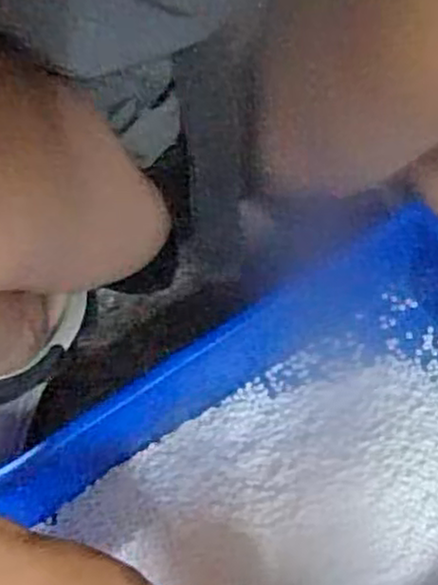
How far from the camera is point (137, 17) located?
0.302 m

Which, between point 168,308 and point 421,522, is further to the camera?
point 168,308

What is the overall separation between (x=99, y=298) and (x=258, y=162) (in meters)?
0.241

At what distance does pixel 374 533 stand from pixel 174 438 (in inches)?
6.54

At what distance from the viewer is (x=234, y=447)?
52.2cm

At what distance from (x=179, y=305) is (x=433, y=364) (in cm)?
21.6

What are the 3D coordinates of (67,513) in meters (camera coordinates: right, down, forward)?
(-0.115, 0.167, 0.534)

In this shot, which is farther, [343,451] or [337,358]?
[337,358]

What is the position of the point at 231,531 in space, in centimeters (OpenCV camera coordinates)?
(0.8, 16.4, 47.1)

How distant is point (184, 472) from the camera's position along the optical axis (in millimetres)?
512

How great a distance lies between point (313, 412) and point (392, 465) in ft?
0.267

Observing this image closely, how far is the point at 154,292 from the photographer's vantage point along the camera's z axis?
62.0 cm

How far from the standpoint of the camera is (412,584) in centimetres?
44.5

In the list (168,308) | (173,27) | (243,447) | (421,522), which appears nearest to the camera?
(173,27)

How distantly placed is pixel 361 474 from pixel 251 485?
0.261ft

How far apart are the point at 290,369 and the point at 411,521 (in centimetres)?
15.9

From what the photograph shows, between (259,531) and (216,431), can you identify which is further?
(216,431)

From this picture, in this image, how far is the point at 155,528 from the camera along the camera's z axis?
1.625 feet

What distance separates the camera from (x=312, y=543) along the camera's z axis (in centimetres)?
45.5

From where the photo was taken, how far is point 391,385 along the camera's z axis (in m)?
0.546

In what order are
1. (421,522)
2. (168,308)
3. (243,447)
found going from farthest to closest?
(168,308), (243,447), (421,522)

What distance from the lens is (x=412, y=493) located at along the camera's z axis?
1.528 ft

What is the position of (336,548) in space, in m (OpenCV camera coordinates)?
(0.077, 0.171, 0.451)
